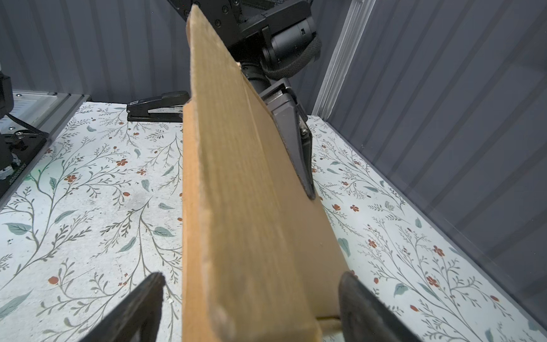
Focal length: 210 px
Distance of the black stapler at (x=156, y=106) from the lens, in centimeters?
48.4cm.

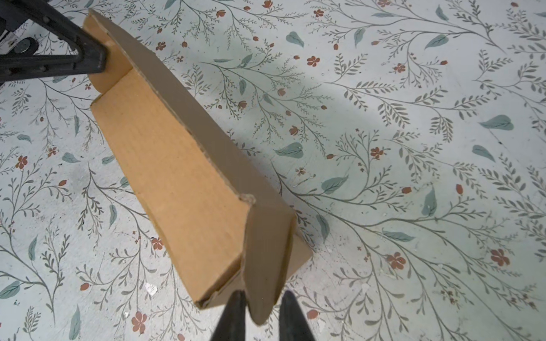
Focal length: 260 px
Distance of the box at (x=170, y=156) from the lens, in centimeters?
14.1cm.

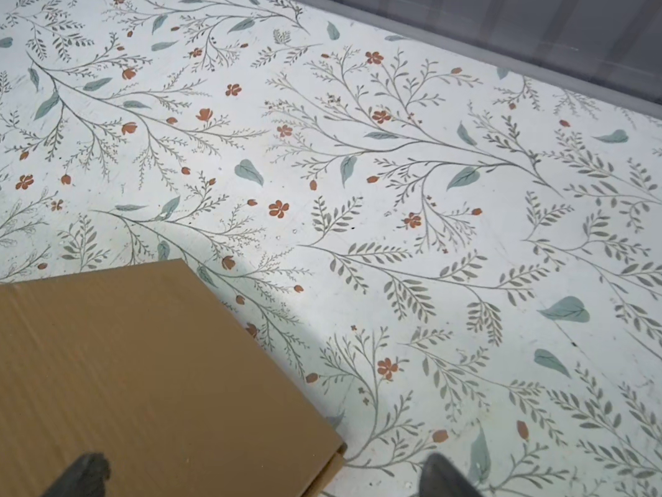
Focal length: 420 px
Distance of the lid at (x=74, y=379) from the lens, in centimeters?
15.8cm.

